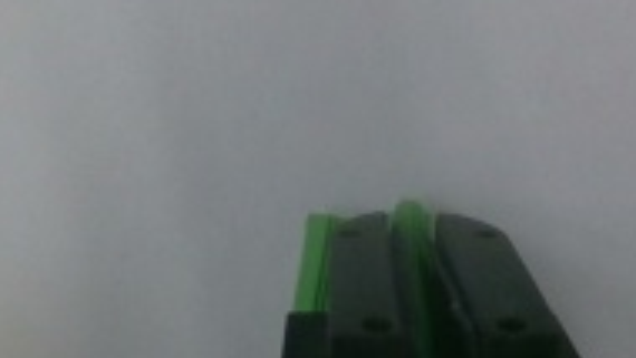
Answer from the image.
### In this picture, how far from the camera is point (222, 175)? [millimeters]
101

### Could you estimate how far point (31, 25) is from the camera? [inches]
4.6

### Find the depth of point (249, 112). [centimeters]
10.1

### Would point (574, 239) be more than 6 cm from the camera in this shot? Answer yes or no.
yes

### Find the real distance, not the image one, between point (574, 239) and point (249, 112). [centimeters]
5.3

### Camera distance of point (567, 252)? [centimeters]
11.0

